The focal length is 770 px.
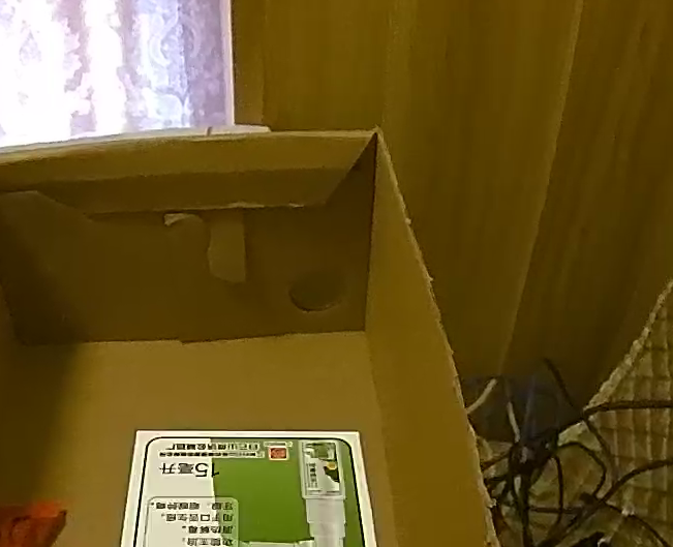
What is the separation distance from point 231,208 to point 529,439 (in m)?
0.480

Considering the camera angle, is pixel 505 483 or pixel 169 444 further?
pixel 505 483

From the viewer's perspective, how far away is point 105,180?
37.1 cm

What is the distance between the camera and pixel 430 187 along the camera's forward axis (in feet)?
2.428

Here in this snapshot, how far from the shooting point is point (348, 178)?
38.4cm

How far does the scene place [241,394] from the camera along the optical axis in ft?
1.334

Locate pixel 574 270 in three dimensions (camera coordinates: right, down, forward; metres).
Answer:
(0.261, -0.011, 0.826)

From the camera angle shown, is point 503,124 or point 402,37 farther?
point 503,124

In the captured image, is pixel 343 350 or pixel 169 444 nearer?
pixel 169 444

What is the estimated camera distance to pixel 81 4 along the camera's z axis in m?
1.381

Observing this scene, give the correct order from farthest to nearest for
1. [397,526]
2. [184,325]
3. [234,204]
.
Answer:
[184,325] > [234,204] > [397,526]

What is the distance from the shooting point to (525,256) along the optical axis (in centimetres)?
80.4

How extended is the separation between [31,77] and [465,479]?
1475 millimetres

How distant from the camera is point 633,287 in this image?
2.793 ft

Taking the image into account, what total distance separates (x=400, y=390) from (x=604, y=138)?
497mm

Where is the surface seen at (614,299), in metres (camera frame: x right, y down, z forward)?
(0.323, 0.019, 0.861)

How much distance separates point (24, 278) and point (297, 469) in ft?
0.962

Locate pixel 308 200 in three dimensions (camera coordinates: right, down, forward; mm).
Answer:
(-13, -37, 387)

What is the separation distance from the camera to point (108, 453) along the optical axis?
37.0cm

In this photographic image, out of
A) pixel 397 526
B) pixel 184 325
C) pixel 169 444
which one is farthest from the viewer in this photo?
pixel 184 325

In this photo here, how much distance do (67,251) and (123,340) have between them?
0.068 metres

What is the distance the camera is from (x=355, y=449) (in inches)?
6.57

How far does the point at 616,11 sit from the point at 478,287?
13.01 inches
